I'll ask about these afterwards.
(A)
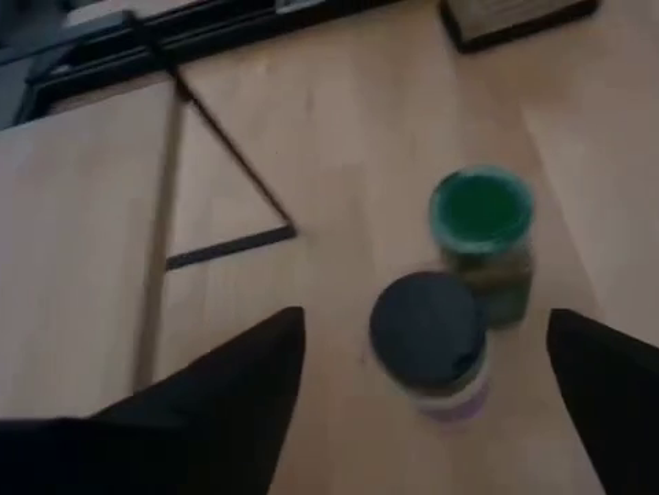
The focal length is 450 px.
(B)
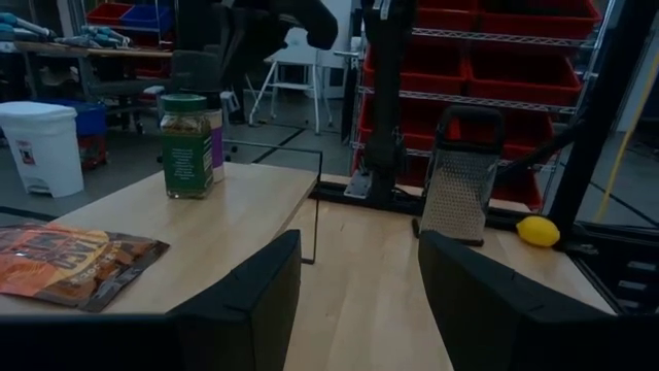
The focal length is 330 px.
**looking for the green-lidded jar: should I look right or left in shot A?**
right

